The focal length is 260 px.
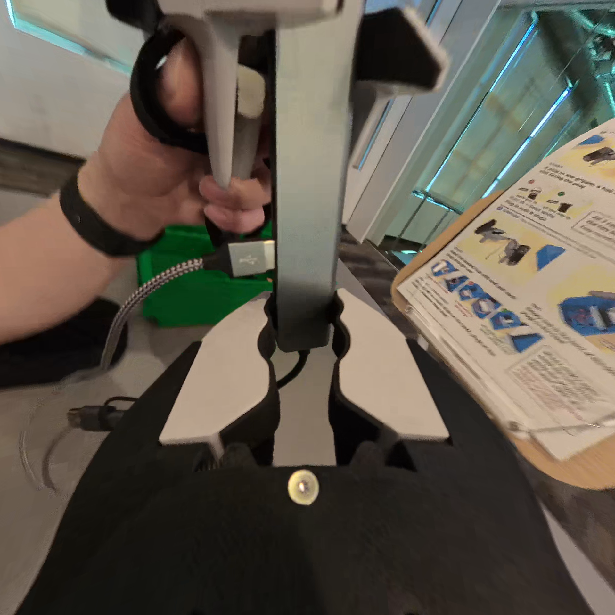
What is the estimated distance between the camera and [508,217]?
36.6cm

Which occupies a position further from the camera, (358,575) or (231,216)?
(231,216)

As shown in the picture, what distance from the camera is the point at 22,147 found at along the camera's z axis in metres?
1.93

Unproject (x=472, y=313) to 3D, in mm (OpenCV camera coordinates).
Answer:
(231, 8, 362)

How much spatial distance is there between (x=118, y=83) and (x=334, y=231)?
2806 millimetres

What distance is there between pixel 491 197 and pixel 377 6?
3315 mm

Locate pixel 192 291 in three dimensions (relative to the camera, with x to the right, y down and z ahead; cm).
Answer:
(-14.9, -2.1, 33.6)

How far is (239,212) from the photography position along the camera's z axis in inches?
6.01

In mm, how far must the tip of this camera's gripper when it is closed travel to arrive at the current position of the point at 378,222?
3822

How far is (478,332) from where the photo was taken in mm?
351

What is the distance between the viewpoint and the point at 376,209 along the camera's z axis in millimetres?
3282

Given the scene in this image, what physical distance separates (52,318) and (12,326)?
26 mm

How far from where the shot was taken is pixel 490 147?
3.97m

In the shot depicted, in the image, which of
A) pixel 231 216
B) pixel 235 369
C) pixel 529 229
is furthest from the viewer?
pixel 529 229

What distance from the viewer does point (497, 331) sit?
33.8 cm

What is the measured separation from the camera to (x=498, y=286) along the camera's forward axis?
0.35 metres

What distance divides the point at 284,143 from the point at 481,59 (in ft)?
12.78

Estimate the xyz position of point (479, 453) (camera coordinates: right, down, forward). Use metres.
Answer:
(0.040, 0.034, 0.060)

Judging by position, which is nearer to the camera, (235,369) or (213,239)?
(235,369)

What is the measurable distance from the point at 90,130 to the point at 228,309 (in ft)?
8.66

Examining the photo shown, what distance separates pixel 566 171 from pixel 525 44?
4.61m

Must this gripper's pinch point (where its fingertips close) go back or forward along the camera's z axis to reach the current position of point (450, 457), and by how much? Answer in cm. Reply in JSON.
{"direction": "back", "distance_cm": 8.6}

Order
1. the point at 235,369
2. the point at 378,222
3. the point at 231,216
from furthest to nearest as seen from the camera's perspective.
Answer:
the point at 378,222 > the point at 231,216 > the point at 235,369

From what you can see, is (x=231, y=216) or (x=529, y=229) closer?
(x=231, y=216)

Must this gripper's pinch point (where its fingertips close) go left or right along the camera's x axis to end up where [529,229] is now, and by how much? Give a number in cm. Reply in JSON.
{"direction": "right", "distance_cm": 29.9}

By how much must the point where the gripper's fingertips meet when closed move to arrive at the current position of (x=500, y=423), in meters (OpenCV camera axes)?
(0.229, 0.143, 0.158)

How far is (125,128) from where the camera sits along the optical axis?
0.413ft
